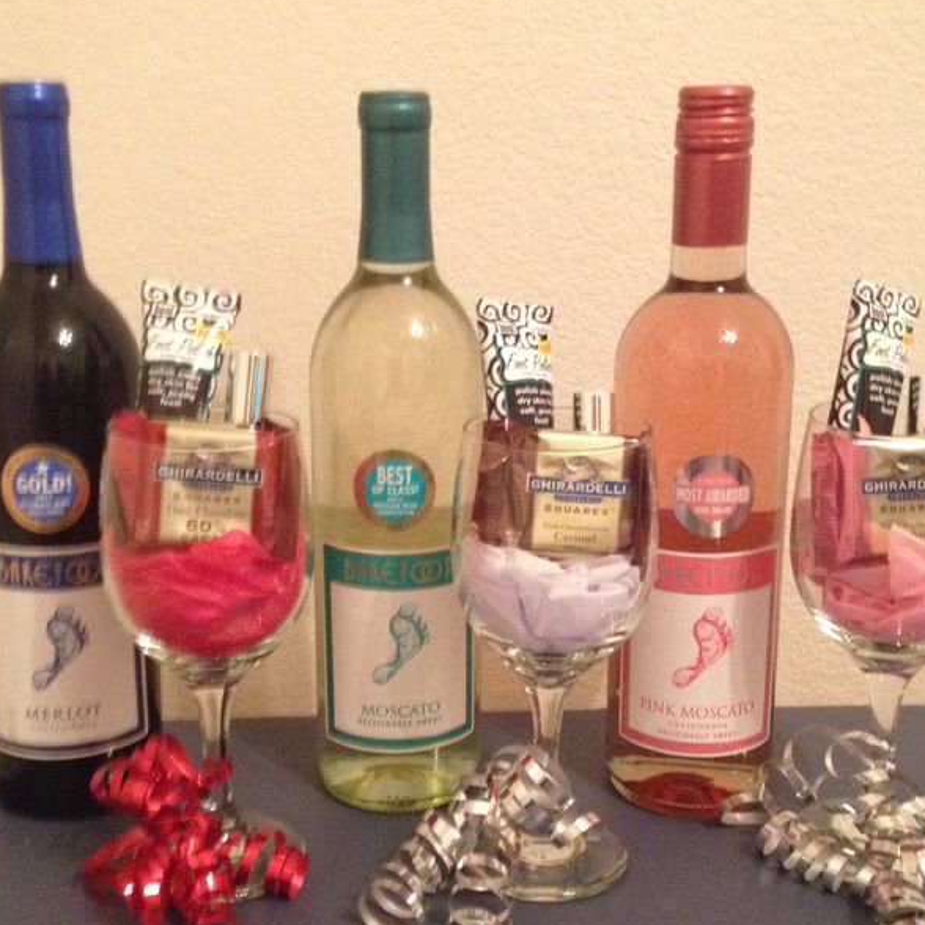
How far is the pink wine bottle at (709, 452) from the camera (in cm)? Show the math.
Endpoints: (709, 84), (695, 821)
Real size ≈ 35.8 cm
Size in pixels = √((709 − 695)² + (821 − 84)²) = 737 px
Focal length ≈ 1250 px
Depth = focal length × real size ÷ size in pixels = 1250 × 35.8 ÷ 737 = 60.7 cm
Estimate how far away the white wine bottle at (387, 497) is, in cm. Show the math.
Endpoints: (396, 90), (396, 815)
Real size ≈ 35.9 cm
Size in pixels = 815 − 90 = 725 px
Depth = focal length × real size ÷ size in pixels = 1250 × 35.9 ÷ 725 = 61.9 cm
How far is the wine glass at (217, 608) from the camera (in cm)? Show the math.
Endpoints: (209, 420), (209, 764)
Real size ≈ 14.7 cm
Size in pixels = 764 − 420 = 344 px
Depth = focal length × real size ÷ size in pixels = 1250 × 14.7 ÷ 344 = 53.4 cm
